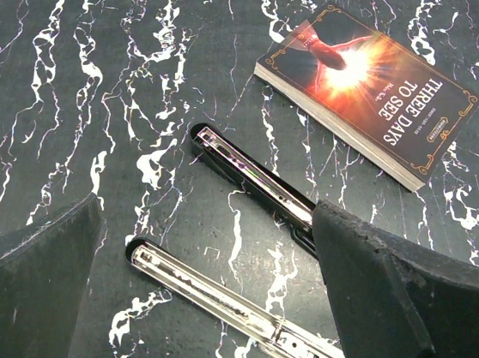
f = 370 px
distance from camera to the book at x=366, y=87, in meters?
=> Approximately 0.401 meters.
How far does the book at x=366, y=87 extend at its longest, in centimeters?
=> Best guess, 20.7 centimeters.
